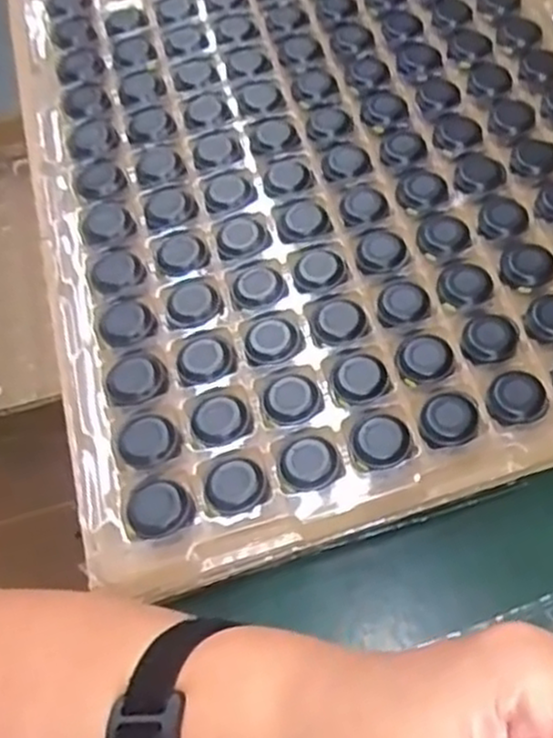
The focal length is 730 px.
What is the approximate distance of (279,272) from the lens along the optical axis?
42.1 centimetres

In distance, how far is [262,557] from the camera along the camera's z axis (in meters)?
0.35

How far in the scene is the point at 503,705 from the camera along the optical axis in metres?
0.17

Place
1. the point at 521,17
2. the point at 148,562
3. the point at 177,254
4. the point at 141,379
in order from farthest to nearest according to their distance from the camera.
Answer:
the point at 521,17 → the point at 177,254 → the point at 141,379 → the point at 148,562

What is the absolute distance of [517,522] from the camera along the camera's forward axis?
34.5cm

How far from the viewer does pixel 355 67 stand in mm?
488

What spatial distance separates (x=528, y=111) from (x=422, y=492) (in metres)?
0.26

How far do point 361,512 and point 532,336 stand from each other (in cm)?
13.0

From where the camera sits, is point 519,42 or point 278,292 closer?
point 278,292

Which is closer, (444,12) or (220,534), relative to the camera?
(220,534)

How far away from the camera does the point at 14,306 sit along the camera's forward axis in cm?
82.1

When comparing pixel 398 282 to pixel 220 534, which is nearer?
pixel 220 534

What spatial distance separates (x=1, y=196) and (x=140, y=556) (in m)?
0.65

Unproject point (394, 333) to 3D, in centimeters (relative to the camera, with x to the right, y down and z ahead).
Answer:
(6.4, -1.8, 38.4)

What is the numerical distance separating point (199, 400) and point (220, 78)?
0.24 metres

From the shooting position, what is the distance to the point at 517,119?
445mm

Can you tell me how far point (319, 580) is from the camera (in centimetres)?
36.2

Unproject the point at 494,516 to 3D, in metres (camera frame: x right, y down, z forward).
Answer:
(0.110, 0.075, 0.350)

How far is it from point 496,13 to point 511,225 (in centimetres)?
18.3

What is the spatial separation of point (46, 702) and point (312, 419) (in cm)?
16.4

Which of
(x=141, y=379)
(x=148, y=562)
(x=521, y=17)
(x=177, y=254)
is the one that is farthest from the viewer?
(x=521, y=17)

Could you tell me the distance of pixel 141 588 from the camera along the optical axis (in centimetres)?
34.3

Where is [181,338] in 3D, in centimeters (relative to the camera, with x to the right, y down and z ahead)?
(-4.7, -1.5, 40.8)
